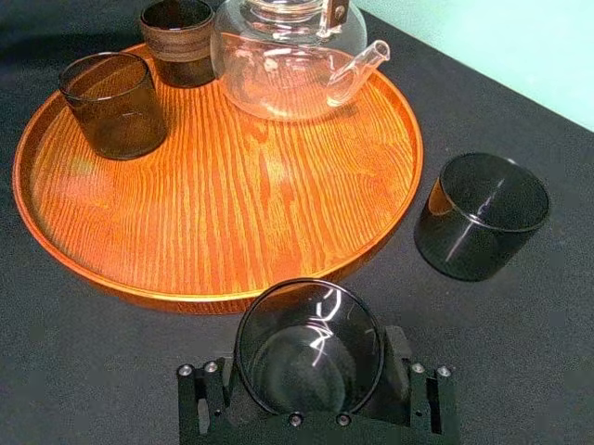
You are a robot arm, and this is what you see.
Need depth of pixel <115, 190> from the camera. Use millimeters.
That's 282 millimeters.
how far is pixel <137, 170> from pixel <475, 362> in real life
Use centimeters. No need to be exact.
roughly 28 centimeters
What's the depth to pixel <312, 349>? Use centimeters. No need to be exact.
I'd estimate 19 centimeters.
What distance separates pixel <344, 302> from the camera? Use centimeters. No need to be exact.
I'd estimate 19 centimeters.
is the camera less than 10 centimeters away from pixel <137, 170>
no
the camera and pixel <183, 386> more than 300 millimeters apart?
no
